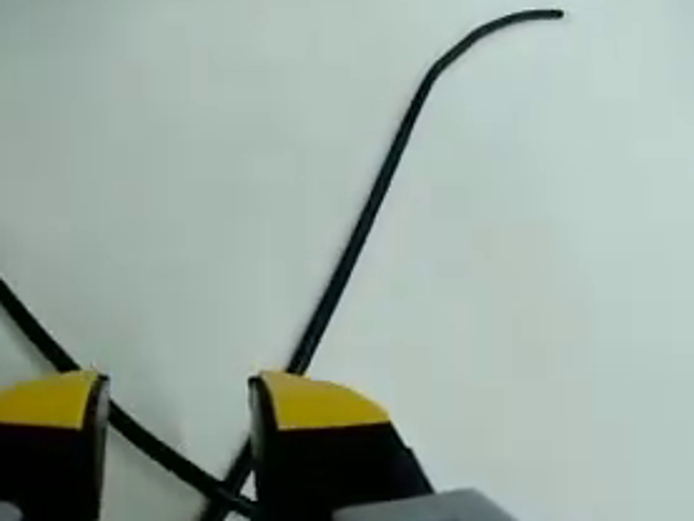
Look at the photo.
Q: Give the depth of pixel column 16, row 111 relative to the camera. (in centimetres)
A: 20.1 centimetres
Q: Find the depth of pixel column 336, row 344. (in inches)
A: 7.8 inches
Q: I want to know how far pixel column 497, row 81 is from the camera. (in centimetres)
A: 30.0 centimetres
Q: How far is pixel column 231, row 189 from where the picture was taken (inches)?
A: 8.5 inches
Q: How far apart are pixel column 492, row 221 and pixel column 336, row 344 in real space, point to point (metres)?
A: 0.099 metres
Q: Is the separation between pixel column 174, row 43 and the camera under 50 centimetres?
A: Yes
